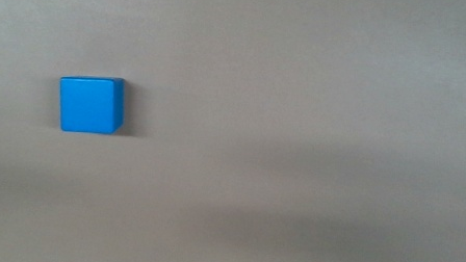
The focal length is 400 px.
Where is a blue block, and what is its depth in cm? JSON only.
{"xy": [91, 100], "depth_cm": 36.6}
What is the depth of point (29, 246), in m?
0.440
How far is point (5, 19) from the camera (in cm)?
39.8
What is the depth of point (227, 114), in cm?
41.4
